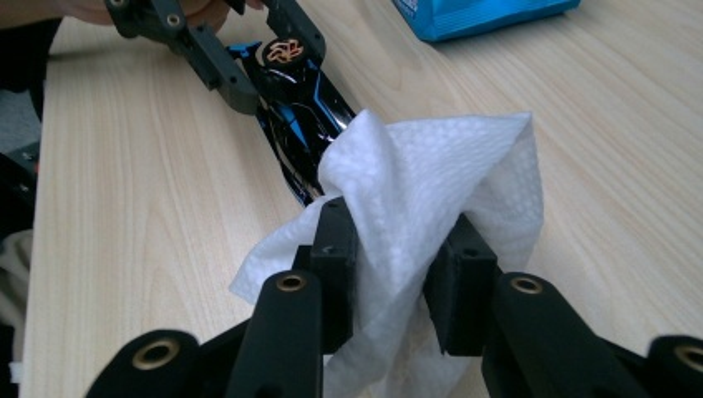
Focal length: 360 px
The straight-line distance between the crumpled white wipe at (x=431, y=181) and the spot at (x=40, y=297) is 0.214 m.
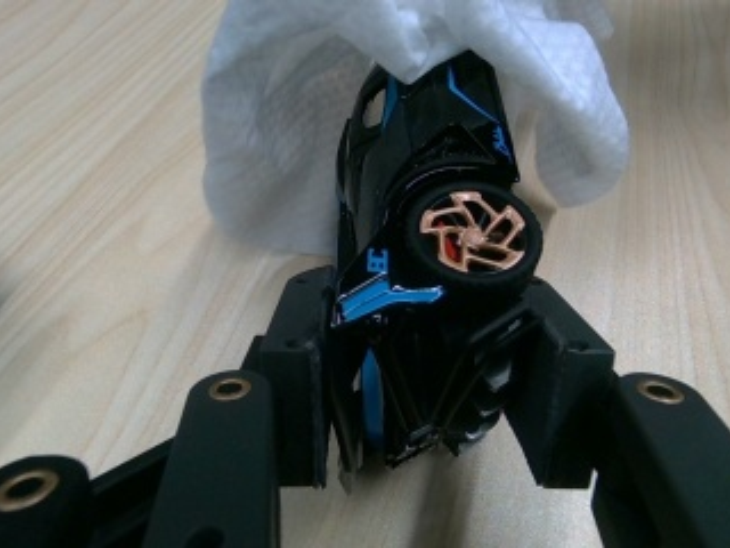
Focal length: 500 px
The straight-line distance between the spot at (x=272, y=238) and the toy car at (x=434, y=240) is 0.095 m.
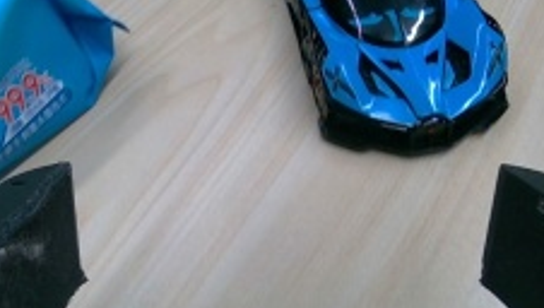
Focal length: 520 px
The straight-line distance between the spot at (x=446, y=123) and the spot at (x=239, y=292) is 0.087 m.
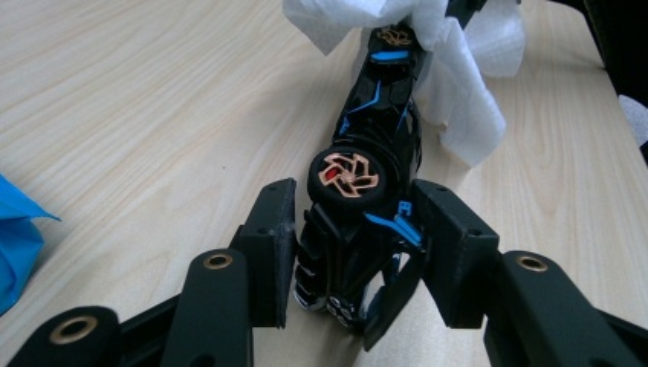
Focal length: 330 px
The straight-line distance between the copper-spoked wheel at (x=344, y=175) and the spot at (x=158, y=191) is 0.118 m.
